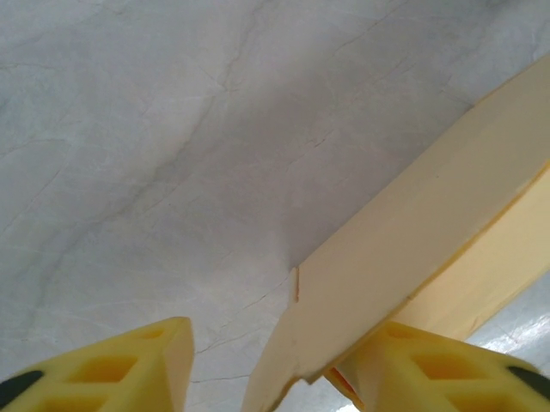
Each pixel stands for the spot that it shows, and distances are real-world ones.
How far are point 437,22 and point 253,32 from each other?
0.385ft

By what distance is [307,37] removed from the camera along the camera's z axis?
21.9 centimetres

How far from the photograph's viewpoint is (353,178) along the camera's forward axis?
0.209 meters

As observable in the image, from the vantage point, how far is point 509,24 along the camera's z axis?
204mm

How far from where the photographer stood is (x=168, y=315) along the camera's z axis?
21.6 centimetres

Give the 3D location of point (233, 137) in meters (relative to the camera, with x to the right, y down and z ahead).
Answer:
(-0.024, -0.045, 0.220)

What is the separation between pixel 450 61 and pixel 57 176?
27.0 centimetres

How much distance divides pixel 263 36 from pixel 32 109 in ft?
0.564

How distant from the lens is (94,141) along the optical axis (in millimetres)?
231

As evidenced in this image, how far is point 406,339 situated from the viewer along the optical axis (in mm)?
75

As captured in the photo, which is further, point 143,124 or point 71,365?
point 143,124

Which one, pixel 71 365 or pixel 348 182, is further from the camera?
pixel 348 182

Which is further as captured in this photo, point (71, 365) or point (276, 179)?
point (276, 179)

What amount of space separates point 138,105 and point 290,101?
0.104m

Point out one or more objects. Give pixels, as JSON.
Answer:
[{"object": "box", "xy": [387, 257]}]

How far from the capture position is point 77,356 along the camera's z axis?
0.226 ft

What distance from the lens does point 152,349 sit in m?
0.071

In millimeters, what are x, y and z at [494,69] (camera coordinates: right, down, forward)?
(137, -84, 204)
